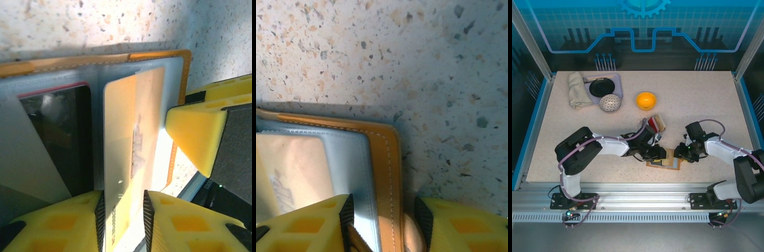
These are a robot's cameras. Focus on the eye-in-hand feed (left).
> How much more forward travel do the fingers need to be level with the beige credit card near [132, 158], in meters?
About 0.021 m
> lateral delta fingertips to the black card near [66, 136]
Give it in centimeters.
Left: 2.2 cm
